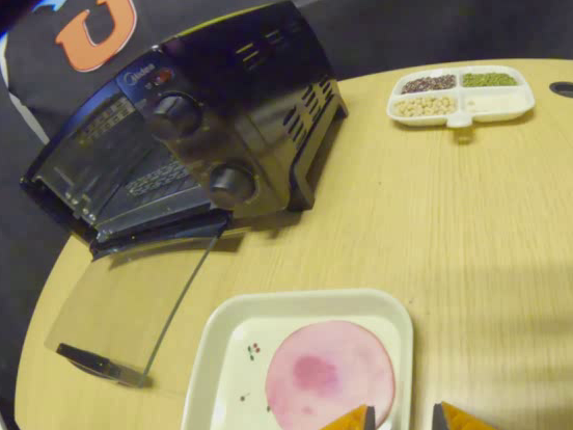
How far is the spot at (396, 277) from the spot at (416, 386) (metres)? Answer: 0.08
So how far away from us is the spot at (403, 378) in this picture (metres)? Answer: 0.14
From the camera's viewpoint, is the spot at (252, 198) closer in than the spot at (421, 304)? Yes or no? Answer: no
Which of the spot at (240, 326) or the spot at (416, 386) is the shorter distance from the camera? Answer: spot at (416, 386)
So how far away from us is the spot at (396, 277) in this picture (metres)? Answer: 0.20
